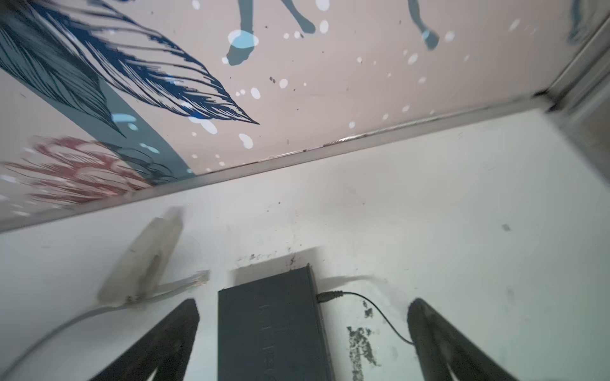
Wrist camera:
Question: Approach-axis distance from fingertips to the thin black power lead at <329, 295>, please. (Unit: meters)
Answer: Approx. 0.086m

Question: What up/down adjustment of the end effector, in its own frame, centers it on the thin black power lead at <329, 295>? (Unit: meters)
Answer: Down 0.103m

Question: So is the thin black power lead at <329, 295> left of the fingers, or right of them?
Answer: Right

